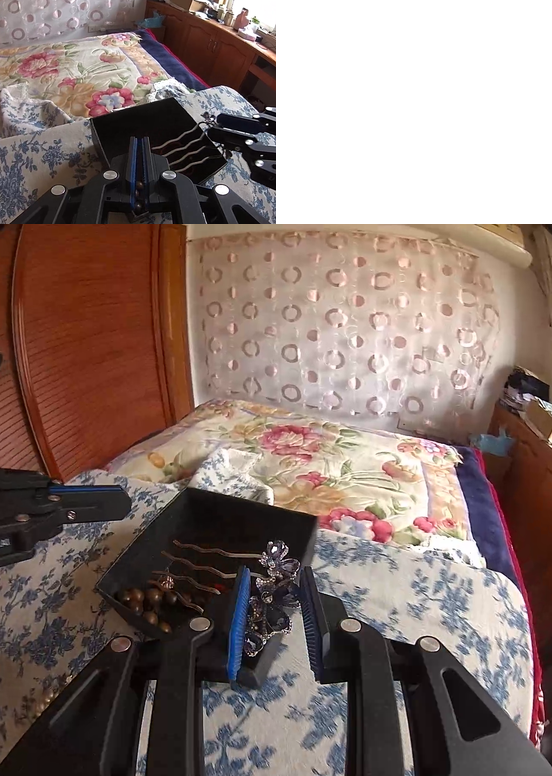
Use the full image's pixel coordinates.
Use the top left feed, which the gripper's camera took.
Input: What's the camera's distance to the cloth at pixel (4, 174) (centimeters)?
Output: 17
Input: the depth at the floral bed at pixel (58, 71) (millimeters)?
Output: 830
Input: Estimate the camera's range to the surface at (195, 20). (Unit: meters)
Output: 1.35
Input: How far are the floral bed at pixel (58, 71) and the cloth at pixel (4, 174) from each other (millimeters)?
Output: 769
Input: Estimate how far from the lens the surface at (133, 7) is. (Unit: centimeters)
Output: 179
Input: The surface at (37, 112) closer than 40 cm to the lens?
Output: no
